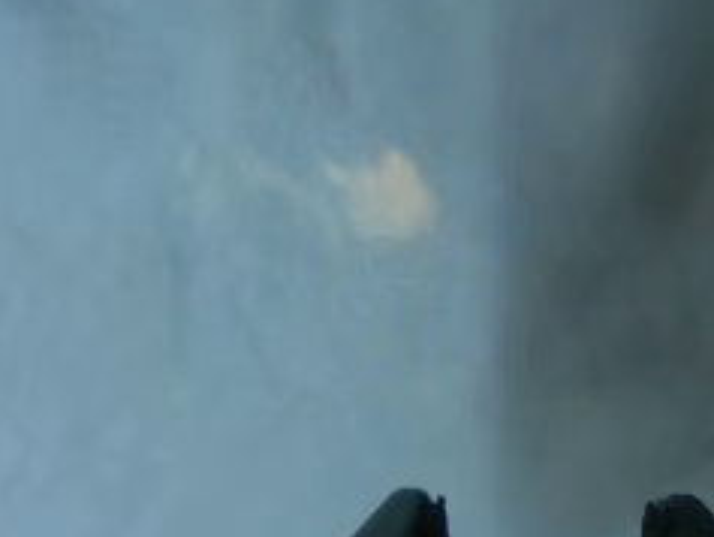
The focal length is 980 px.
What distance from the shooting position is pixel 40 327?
16.9 centimetres

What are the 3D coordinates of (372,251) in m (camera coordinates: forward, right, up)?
(0.137, 0.003, 0.002)

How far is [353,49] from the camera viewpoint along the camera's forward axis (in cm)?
12.3

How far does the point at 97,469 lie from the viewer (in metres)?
0.18

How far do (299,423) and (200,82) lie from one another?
55mm

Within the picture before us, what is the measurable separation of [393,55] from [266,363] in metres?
0.06

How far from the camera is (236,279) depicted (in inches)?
5.85

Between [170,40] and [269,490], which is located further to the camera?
[269,490]

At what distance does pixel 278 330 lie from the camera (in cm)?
15.0

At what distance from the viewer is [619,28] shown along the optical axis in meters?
0.11

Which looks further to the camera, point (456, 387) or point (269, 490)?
point (269, 490)

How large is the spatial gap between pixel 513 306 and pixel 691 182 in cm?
3.1

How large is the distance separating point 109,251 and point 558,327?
0.07 metres

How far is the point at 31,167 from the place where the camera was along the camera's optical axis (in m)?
0.15

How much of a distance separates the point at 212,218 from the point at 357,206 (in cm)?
2.3

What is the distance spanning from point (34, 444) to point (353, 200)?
84 mm

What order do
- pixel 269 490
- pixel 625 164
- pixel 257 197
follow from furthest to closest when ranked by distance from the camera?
pixel 269 490
pixel 257 197
pixel 625 164

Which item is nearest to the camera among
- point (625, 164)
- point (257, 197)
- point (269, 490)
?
point (625, 164)

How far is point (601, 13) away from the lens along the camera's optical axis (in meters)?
0.11

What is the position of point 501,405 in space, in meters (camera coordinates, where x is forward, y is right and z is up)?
(0.141, 0.021, -0.020)

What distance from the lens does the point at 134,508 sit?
18.3 centimetres

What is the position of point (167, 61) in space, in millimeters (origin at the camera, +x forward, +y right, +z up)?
(135, -24, 28)
